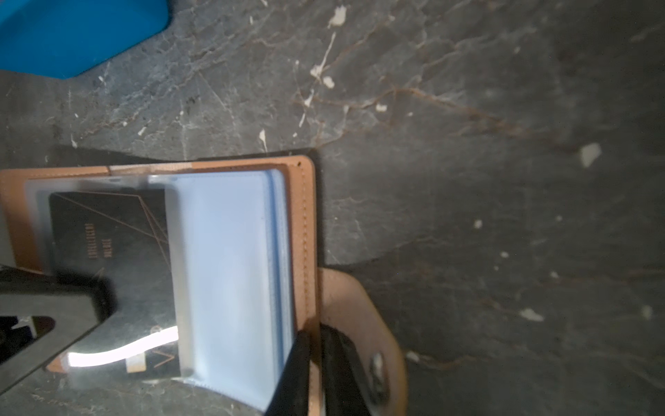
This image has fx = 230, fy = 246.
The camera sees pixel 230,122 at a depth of 0.099 m.
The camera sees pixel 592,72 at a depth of 0.064 m.
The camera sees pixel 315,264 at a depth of 0.089 m.
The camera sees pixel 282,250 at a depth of 0.089 m.
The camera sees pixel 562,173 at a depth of 0.068 m.
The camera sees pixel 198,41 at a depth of 0.099 m.
